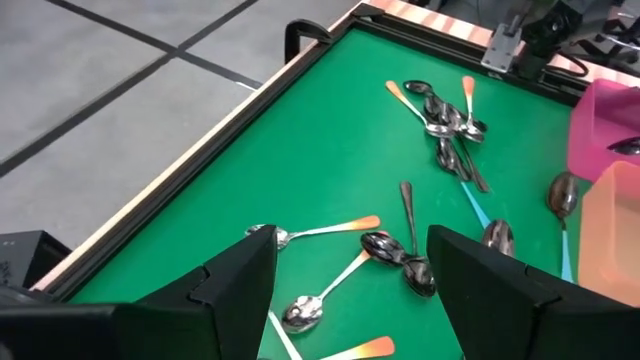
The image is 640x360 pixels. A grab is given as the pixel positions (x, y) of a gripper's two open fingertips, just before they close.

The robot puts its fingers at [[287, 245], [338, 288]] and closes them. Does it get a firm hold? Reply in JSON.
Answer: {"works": false, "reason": "misses"}

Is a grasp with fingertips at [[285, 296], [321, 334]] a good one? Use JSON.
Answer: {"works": true}

